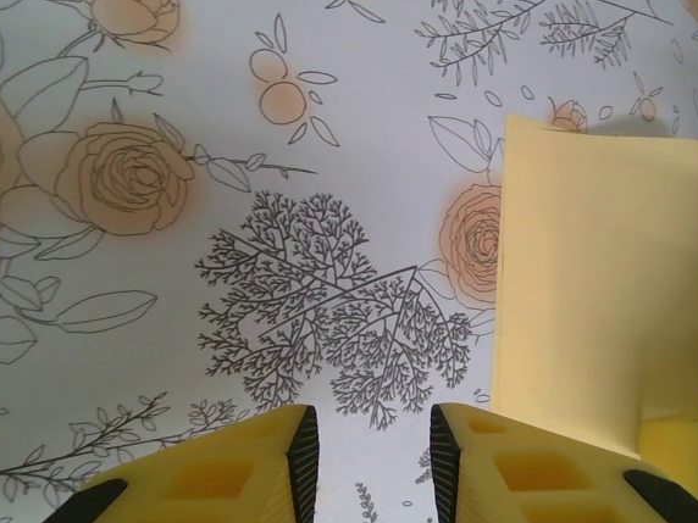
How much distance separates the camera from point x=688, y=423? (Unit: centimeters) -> ~14.2 cm
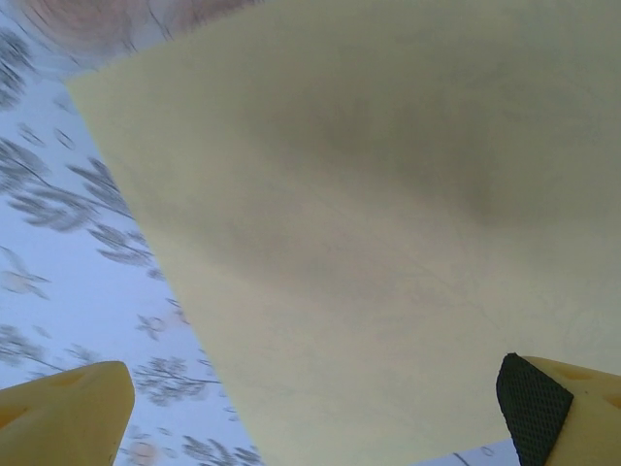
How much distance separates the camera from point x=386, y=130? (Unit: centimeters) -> ~12.1 cm
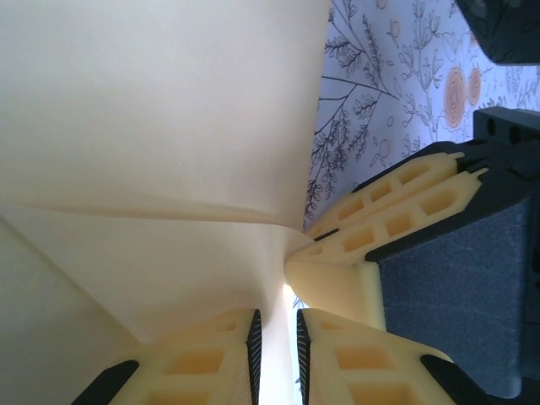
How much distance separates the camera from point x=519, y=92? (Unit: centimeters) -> ~34.0 cm
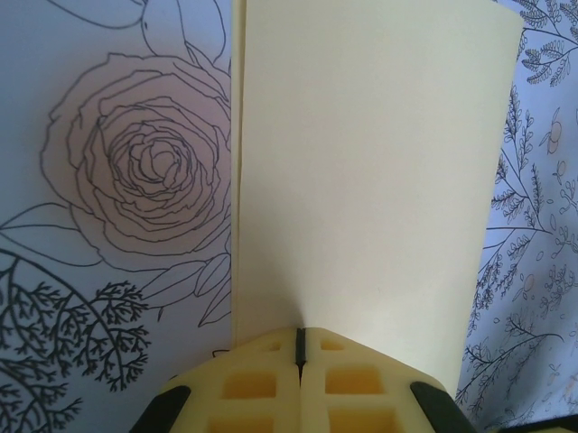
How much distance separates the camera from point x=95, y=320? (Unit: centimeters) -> ~6.6 cm
